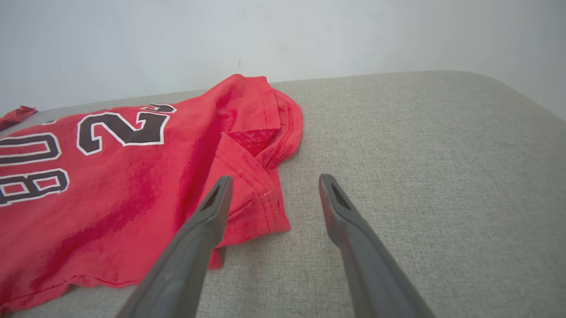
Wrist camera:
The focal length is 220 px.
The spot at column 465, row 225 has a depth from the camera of one hundred forty-five millimetres.
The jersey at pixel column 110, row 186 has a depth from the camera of one hundred sixty-seven millimetres.
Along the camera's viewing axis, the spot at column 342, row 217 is eighty-five millimetres out.
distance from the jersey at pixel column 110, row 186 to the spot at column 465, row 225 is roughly two hundred sixty-five millimetres
